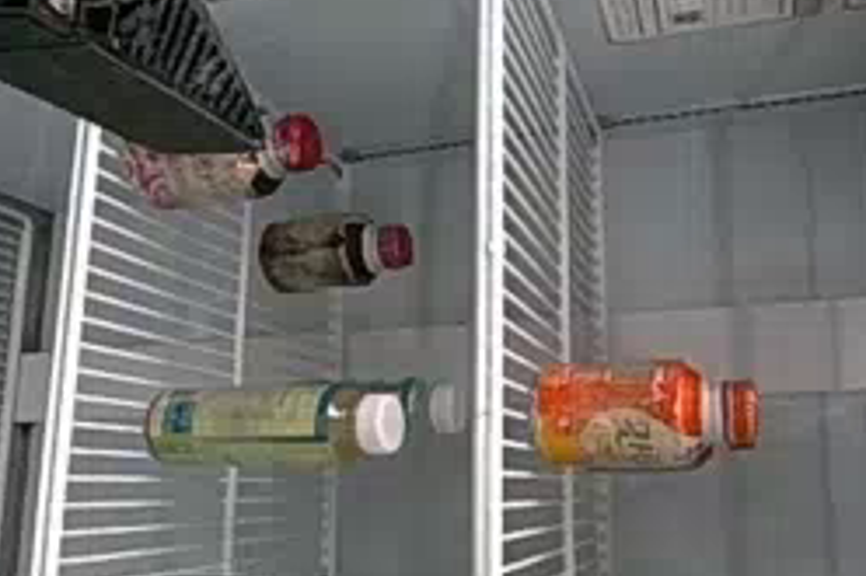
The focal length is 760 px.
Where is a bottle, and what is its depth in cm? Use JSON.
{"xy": [644, 417], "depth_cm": 44.0}
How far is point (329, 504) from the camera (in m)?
0.78
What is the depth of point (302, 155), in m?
0.51
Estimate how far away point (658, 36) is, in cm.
61.1
